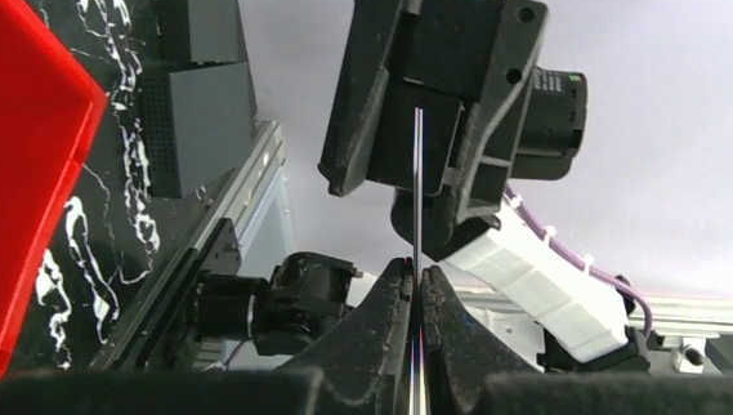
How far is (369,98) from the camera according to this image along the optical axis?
0.744 ft

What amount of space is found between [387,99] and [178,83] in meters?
0.259

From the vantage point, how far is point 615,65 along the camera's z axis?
2.001 ft

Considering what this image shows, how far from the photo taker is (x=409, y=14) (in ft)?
0.842

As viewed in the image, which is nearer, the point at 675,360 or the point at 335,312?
the point at 335,312

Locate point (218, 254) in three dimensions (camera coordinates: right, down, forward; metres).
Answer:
(-0.149, 0.048, 0.587)

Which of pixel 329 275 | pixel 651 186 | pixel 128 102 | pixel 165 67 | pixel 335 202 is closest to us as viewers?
pixel 128 102

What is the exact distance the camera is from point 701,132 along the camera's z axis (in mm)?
642

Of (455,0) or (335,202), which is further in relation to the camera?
(335,202)

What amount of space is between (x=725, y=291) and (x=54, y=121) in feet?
2.933

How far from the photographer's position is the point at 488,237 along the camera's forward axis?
1.294ft

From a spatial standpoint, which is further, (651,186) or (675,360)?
(675,360)

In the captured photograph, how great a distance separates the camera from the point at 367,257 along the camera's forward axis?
88.6 centimetres

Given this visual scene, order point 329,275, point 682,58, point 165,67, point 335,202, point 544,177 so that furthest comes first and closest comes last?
1. point 335,202
2. point 682,58
3. point 329,275
4. point 165,67
5. point 544,177

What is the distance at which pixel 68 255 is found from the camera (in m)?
0.377

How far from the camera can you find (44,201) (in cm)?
24.1

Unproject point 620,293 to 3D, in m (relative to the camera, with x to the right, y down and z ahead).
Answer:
(0.228, 0.077, 0.479)

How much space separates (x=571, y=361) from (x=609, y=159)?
1.028 ft

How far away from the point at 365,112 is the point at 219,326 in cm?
36.2

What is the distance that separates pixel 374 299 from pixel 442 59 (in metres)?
0.164

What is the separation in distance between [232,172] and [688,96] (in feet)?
1.773

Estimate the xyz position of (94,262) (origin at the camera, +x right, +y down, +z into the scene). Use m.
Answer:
(-0.186, 0.038, 0.403)

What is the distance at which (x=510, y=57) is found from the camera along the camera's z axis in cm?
23.7
